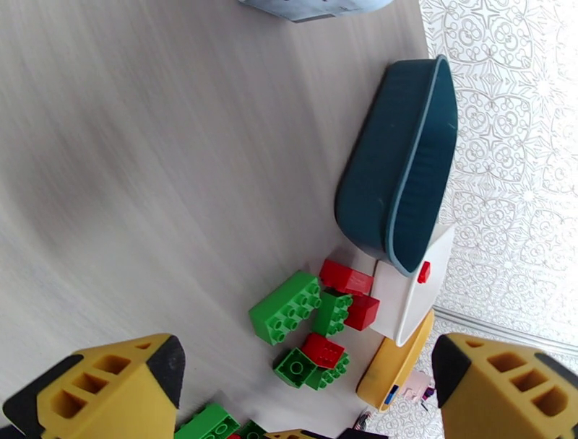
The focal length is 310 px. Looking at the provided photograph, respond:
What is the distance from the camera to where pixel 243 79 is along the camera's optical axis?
0.174 metres

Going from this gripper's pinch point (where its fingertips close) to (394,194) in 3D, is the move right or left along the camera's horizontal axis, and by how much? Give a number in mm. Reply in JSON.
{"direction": "right", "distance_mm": 74}

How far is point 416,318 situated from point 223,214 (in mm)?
435

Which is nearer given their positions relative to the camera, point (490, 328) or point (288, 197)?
point (288, 197)

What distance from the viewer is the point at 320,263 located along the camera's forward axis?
295 millimetres

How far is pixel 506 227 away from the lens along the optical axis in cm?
61.0

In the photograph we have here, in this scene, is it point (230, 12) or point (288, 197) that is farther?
point (288, 197)

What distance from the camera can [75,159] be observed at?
0.353 feet

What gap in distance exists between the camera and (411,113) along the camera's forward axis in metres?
0.262

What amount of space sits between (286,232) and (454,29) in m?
0.444

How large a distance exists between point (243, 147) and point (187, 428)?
0.225 metres

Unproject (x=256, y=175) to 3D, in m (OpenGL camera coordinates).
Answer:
(-0.028, 0.025, -0.203)

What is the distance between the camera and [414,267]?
13.46 inches

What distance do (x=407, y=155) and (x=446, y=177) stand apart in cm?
17.8

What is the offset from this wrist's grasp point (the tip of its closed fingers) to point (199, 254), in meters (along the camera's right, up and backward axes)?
(-0.063, 0.022, -0.090)

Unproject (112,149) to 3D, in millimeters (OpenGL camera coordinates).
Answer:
(-89, 30, -122)

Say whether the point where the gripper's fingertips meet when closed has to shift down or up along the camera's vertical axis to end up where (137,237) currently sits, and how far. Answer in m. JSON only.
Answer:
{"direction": "up", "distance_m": 0.035}

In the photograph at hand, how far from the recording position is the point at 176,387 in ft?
0.279

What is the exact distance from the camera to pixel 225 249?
0.642 ft

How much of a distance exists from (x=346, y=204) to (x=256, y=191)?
0.321 feet

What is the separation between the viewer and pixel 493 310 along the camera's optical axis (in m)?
0.846

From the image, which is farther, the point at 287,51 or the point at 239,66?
the point at 287,51

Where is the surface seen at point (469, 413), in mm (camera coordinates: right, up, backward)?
(49, -58, -60)

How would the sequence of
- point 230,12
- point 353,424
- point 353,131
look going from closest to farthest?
point 230,12 < point 353,131 < point 353,424

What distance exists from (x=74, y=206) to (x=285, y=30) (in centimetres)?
17.6

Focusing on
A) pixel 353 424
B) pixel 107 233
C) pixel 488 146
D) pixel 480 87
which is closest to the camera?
pixel 107 233

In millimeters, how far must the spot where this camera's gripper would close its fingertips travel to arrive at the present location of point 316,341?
226
